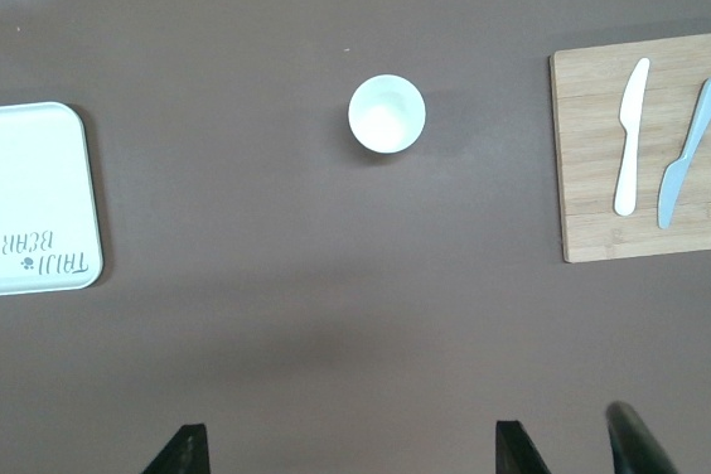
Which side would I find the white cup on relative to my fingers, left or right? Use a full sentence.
From the hand's current position, the white cup is to the right.
